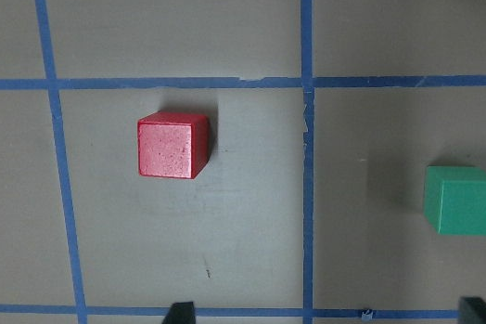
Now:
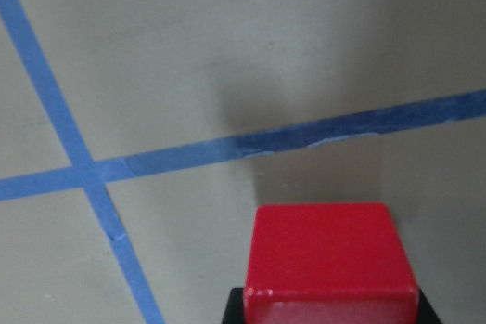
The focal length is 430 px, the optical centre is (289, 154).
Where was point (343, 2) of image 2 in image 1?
[170, 34]
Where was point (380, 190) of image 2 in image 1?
[177, 114]
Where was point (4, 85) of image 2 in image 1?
[27, 37]
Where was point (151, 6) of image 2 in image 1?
[98, 20]
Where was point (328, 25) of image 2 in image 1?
[163, 41]
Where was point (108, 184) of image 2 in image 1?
[60, 90]
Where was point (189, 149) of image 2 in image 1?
[100, 80]
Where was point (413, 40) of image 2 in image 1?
[194, 53]
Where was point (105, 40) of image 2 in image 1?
[76, 28]
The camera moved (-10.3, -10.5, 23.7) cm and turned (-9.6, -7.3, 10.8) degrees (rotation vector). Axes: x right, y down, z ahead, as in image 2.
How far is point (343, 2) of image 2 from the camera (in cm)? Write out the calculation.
Match in image 1: (170, 34)
Lens distortion: small
With the camera's turn undone = (170, 34) rotated by (9.6, 7.3, -10.8) degrees = (194, -22)
Disparity in x = 194 - 343 = -149 px
Pixels from centre = 194 - 289 = -95 px
Depth = (focal length * move right - pixels from centre * move ahead) / disparity = (430 * (-10.3) - (-95) * 23.7) / (-149) = (-4429 - (-2251.5)) / (-149) = -2177.5 / (-149) = 14.6 cm
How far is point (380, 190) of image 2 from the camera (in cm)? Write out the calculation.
Match in image 1: (177, 114)
Lens distortion: small
With the camera's turn undone = (177, 114) rotated by (9.6, 7.3, -10.8) degrees = (219, 59)
Disparity in x = 219 - 380 = -161 px
Pixels from centre = 219 - 289 = -70 px
Depth = (focal length * move right - pixels from centre * move ahead) / disparity = (430 * (-10.3) - (-70) * 23.7) / (-161) = (-4429 - (-1659)) / (-161) = -2770 / (-161) = 17.2 cm
